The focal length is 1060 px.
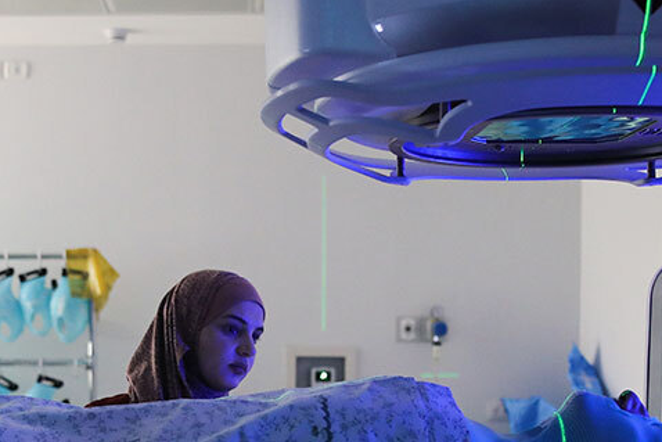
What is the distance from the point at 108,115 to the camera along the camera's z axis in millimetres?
4392

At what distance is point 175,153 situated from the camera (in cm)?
440

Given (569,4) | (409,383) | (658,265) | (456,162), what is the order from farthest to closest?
(658,265) → (409,383) → (456,162) → (569,4)

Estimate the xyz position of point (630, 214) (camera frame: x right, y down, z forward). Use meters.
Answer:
(1.10, -0.02, 4.08)

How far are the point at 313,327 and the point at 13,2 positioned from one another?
176 centimetres

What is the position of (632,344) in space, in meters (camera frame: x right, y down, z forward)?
(1.09, 0.45, 3.96)

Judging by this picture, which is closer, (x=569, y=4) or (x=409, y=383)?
(x=569, y=4)

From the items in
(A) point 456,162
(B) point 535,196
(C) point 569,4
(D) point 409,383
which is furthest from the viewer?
(B) point 535,196

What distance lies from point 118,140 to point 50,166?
304mm

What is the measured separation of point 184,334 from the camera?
102 inches

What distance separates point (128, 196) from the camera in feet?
14.3

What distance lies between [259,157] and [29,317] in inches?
45.5

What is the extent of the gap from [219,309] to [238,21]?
80.7 inches

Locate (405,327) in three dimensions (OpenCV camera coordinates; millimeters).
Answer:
(303, 442, 4401)

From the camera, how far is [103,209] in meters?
4.35

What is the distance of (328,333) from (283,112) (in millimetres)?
3318

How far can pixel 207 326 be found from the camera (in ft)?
8.31

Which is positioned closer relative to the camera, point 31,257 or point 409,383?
point 409,383

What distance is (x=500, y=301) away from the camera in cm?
447

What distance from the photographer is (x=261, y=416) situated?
1552 mm

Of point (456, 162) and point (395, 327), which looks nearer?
point (456, 162)

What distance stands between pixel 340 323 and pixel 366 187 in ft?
1.89

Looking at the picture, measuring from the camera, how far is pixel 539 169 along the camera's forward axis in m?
1.36
